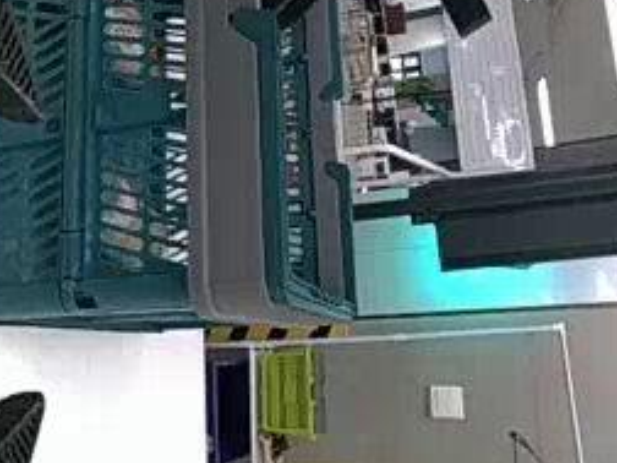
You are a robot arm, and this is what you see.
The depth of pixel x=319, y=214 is 0.60 metres.
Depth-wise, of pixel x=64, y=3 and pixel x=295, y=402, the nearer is pixel x=64, y=3.
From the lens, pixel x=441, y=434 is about 2.11 metres away.
